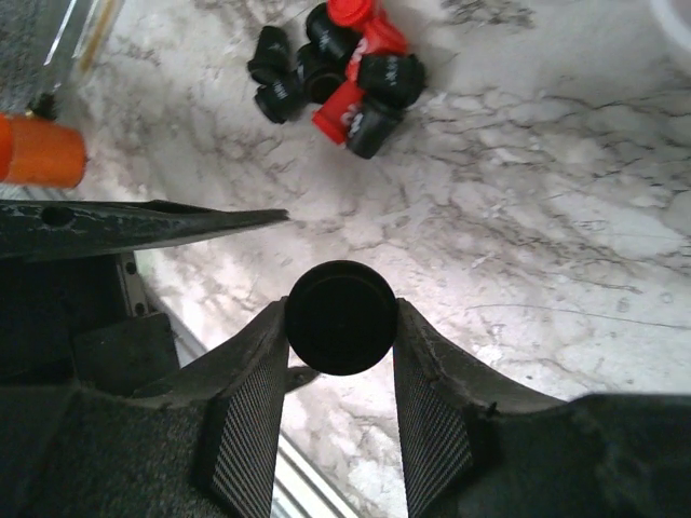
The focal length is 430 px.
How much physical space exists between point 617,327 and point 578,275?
0.04 metres

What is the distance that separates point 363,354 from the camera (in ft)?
0.43

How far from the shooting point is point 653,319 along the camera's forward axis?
9.61 inches

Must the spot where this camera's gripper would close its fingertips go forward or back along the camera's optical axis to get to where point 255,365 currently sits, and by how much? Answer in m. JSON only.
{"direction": "back", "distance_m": 0.058}

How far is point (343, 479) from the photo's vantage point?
362mm

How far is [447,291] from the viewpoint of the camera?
308mm

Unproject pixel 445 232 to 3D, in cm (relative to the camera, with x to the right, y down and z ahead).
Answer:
(7.1, -2.1, 30.8)

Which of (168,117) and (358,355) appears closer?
(358,355)

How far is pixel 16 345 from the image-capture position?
148 mm

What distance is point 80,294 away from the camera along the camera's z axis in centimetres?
18.3

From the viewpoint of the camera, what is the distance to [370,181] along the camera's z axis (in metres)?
0.34

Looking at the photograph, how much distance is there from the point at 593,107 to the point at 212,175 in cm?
33.8

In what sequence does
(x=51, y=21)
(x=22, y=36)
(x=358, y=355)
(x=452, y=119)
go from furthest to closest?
(x=22, y=36)
(x=51, y=21)
(x=452, y=119)
(x=358, y=355)

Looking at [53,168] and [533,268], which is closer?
[533,268]

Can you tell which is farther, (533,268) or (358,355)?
(533,268)

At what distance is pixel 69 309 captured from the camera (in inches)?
6.83

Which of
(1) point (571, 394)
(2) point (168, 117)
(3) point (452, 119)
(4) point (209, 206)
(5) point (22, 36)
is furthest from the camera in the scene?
(5) point (22, 36)

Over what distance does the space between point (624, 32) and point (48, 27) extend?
0.61 m

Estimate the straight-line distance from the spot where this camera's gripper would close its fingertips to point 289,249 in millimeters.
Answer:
240

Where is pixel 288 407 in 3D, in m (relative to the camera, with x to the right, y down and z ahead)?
(-0.011, 0.028, 0.081)

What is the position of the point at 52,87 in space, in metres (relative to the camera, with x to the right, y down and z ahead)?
(-0.390, -0.229, 0.554)

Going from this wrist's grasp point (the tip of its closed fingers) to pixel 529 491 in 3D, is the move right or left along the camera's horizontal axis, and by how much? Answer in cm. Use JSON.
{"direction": "right", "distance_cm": 1.8}

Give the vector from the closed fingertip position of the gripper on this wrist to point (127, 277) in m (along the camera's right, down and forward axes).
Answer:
(-0.098, -0.010, 0.050)

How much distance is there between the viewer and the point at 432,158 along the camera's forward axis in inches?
12.23

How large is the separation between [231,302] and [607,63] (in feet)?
1.18

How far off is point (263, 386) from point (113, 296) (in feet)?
0.49

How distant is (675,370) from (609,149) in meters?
0.13
